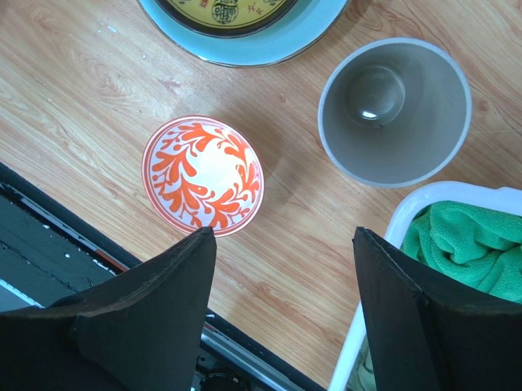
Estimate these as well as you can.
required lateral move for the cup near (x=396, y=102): right
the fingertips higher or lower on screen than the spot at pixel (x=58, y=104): lower
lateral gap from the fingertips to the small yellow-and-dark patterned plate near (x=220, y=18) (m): left: 0.05
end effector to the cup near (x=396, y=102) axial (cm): 19
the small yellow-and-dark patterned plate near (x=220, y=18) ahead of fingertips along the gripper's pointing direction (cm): 22
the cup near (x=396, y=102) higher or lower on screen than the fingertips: higher
